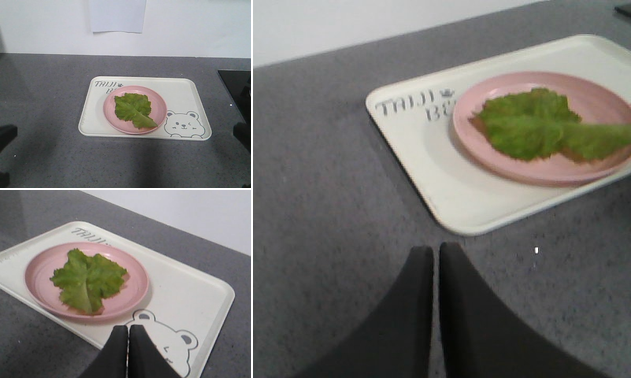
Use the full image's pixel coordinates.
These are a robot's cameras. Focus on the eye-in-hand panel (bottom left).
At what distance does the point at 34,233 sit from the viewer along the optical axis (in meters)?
0.549

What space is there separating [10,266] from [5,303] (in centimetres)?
9.2

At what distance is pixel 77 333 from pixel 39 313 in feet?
0.235

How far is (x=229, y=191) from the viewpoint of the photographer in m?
0.581

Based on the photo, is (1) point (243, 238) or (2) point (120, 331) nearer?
(2) point (120, 331)

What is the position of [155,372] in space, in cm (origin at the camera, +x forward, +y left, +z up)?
(7.9, -0.9, -2.7)

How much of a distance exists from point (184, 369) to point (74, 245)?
292mm

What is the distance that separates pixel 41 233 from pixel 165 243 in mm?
275

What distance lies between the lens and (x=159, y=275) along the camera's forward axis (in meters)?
0.501

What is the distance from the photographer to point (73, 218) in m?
0.638

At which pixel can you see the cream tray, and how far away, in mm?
(193, 290), 480 mm

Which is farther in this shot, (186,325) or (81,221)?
(81,221)

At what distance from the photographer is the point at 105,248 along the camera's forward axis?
501 millimetres

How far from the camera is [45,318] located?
1.231 ft

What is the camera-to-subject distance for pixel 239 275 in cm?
55.0

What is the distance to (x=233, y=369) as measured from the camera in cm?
35.4

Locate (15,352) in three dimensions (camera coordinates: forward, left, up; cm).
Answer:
(32.6, 13.3, -8.3)

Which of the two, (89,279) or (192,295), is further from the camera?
(192,295)

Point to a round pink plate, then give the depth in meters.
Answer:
(40, 273), 0.436 meters
